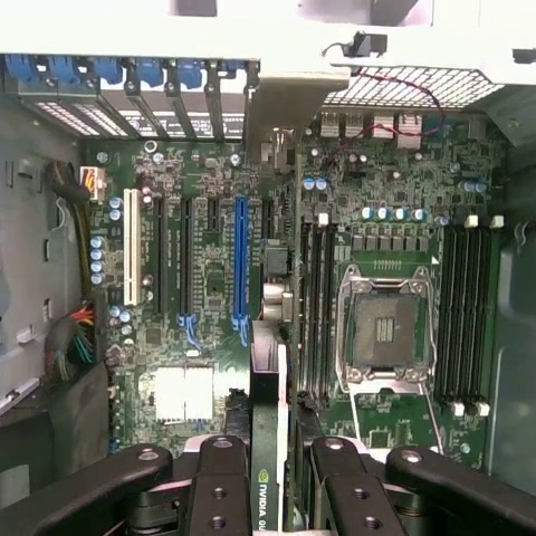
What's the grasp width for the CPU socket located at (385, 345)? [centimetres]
7.7
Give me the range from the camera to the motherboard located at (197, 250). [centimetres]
33.8
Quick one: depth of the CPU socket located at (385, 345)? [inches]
13.7
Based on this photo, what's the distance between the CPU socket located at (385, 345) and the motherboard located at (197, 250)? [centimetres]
16.6
